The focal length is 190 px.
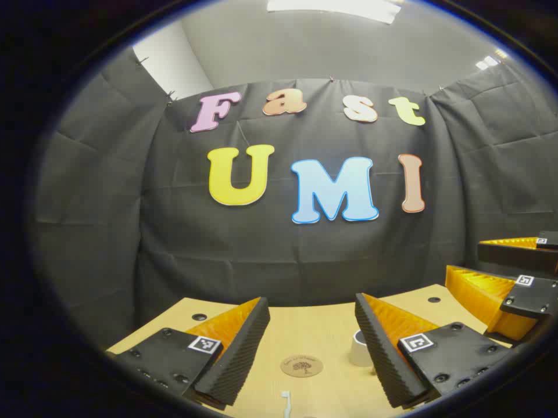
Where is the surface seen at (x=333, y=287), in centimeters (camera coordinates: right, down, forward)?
(24.3, 41.9, 77.5)

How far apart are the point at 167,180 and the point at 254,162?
1.880 feet

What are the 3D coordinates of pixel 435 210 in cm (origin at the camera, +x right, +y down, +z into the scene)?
(81.8, 0.3, 72.6)

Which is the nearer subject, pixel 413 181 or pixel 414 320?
pixel 414 320

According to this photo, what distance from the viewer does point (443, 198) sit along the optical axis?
27.77 inches

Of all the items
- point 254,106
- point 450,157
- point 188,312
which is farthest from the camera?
point 254,106

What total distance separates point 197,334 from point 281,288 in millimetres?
814

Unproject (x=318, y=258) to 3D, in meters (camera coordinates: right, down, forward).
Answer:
(0.177, 0.260, 0.810)

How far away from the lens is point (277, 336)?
439 millimetres

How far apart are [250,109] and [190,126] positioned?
1.404ft

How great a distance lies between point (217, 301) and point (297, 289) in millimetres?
438

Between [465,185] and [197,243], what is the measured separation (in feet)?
4.974

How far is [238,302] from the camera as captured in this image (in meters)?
0.820

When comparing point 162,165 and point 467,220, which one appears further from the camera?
point 162,165

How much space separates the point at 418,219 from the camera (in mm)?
746

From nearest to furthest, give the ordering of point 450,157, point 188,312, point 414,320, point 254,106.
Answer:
point 414,320, point 188,312, point 450,157, point 254,106

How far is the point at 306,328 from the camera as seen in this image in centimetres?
47.7

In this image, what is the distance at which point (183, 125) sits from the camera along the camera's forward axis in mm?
1052

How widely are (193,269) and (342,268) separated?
76.5 cm

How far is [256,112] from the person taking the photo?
1.001 meters

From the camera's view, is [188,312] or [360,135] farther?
[360,135]

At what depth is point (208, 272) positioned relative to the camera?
0.864 metres

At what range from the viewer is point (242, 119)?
100.4 centimetres
